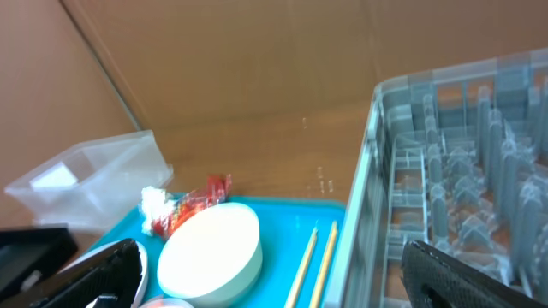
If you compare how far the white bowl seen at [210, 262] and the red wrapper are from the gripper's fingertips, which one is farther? the red wrapper
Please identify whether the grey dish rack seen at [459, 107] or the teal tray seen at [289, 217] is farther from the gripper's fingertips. the grey dish rack
